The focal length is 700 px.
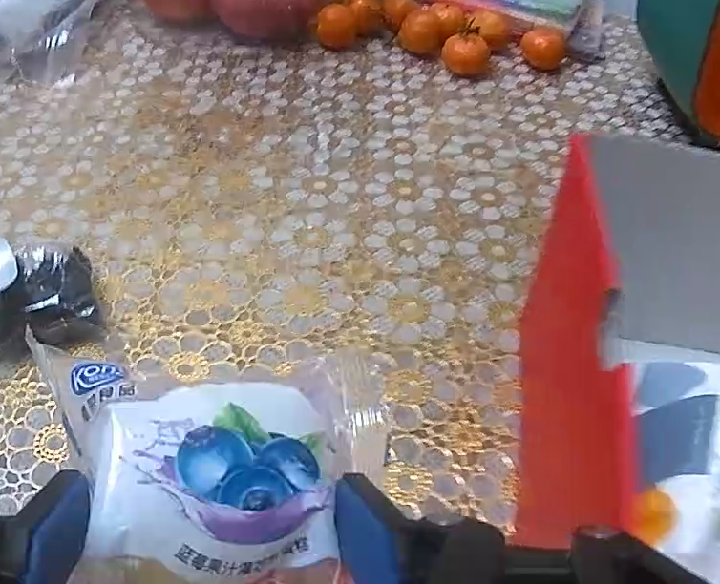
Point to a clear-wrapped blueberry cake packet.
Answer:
[222,481]

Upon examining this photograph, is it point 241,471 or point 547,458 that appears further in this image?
point 547,458

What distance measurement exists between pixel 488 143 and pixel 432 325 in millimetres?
169

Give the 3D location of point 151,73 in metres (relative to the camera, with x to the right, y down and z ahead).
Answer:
(-0.153, -0.168, 0.509)

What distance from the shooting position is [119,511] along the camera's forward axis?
0.125 m

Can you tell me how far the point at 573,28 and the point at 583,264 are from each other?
1.325 ft

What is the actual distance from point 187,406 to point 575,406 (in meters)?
0.131

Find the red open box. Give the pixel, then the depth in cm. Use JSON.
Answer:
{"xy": [575, 395], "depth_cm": 22.3}

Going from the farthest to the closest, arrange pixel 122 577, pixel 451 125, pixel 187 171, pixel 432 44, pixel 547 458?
pixel 432 44 > pixel 451 125 > pixel 187 171 > pixel 547 458 > pixel 122 577

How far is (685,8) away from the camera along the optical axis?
1.395ft

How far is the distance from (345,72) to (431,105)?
75 millimetres

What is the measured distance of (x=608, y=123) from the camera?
487 mm

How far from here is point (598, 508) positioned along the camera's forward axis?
174 mm

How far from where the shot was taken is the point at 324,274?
14.21 inches

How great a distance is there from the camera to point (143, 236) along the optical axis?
0.376 metres

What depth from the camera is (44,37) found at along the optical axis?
1.627 feet

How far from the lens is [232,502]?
128mm

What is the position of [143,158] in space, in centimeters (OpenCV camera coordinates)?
(-13.3, -8.5, 42.8)

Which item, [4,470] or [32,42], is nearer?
[4,470]
